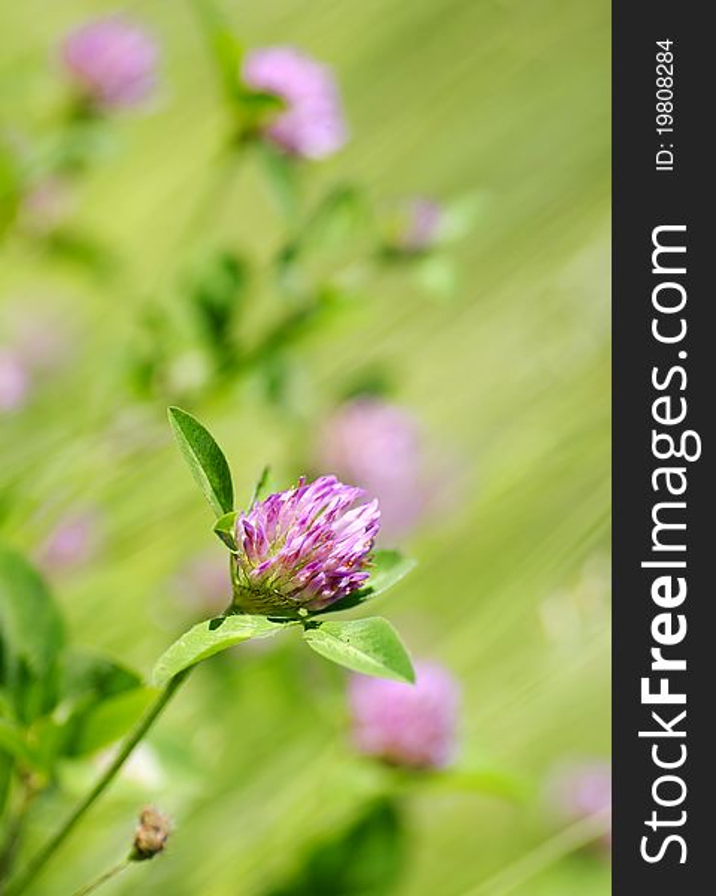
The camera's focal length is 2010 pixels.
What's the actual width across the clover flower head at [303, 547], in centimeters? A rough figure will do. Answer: It measures about 2 cm.
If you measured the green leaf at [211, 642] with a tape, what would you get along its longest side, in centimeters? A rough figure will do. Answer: That's around 2 cm.
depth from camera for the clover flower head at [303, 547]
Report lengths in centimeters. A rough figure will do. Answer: About 34 cm.
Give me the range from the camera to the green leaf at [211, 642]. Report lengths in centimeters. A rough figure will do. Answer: 32 cm.
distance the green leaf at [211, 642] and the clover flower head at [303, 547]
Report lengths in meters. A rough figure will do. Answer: Estimated: 0.03 m.
